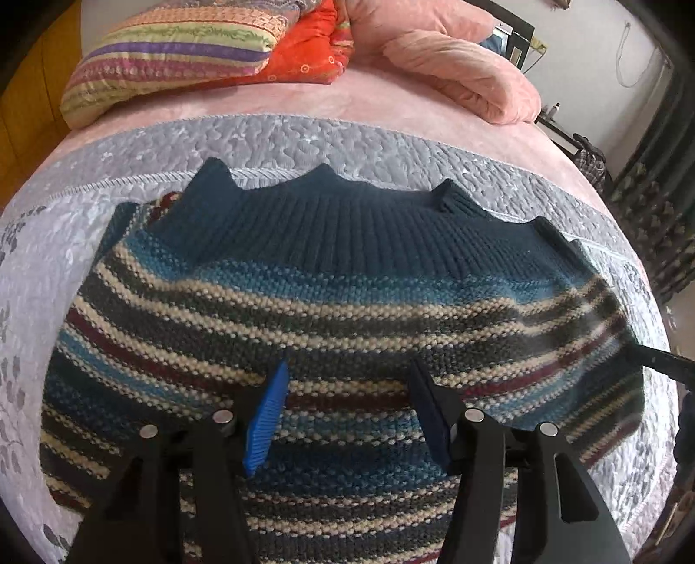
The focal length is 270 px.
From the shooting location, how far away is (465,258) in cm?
16.5

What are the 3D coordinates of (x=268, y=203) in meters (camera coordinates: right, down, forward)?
(-0.056, -0.065, 0.177)

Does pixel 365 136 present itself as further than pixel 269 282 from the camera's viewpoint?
Yes

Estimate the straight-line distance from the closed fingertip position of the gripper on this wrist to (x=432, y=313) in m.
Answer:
0.053

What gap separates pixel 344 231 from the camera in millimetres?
166

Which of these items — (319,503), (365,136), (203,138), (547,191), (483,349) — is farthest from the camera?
(547,191)

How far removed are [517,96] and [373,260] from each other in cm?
64.7

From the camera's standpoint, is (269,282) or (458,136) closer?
(269,282)

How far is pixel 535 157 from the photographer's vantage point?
0.450 m

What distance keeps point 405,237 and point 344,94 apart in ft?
1.306

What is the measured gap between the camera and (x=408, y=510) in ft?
0.281

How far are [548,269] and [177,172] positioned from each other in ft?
1.209

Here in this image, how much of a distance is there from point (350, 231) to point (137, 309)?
0.141 m

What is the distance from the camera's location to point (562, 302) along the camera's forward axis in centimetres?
16.4

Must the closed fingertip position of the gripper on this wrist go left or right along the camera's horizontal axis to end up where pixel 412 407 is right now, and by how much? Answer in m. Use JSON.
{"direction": "right", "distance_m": 0.031}

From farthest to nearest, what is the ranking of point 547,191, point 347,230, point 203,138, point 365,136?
1. point 547,191
2. point 365,136
3. point 203,138
4. point 347,230

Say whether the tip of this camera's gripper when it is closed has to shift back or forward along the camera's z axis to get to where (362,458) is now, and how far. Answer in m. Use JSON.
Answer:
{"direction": "back", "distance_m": 0.034}

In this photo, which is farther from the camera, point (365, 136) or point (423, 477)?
point (365, 136)

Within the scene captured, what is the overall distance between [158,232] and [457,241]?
0.665 ft

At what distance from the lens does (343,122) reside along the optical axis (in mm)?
310

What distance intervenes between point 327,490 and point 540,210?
1.406 feet

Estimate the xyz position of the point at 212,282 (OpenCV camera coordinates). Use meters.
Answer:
(-0.073, -0.006, 0.131)

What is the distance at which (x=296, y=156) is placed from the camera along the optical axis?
246 mm

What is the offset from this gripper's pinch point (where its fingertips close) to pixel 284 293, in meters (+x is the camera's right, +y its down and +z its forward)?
(-0.032, -0.035, 0.004)

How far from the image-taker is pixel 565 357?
14.4cm

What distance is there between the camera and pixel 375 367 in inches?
4.83

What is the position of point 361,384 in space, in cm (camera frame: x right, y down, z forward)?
(0.7, 4.2, 11.9)
